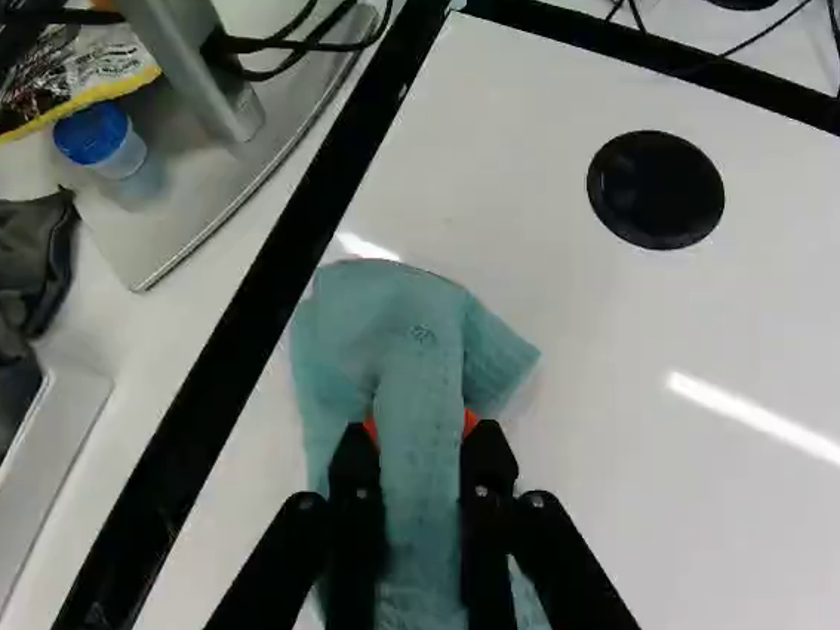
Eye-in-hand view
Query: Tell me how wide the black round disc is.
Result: around 9.0 cm
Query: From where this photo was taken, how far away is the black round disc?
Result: around 23.0 cm
